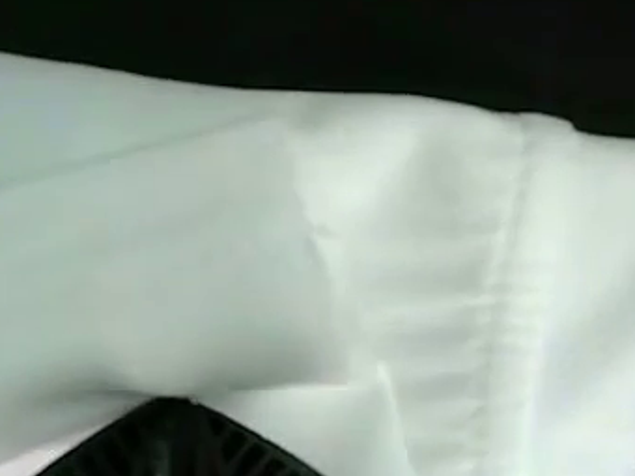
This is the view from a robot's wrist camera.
- sensor-to-point at x=402, y=409 distance: 5.4 inches
- depth to the point at x=241, y=404: 5.3 inches
- the point at x=146, y=432 z-depth: 4.7 inches
- depth at the point at x=230, y=116: 5.1 inches
- the point at x=564, y=381 depth estimate: 5.7 inches
